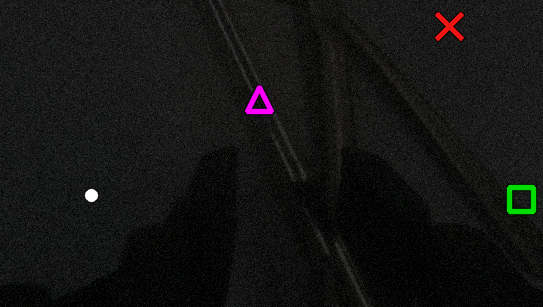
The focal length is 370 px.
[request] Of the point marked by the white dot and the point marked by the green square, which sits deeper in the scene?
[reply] point marked by the green square
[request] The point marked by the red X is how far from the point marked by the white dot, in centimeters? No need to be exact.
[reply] 14
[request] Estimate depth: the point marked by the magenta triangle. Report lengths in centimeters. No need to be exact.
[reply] 12
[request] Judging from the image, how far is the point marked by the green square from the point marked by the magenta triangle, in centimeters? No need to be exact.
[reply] 10
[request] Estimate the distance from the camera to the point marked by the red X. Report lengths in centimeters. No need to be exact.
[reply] 14
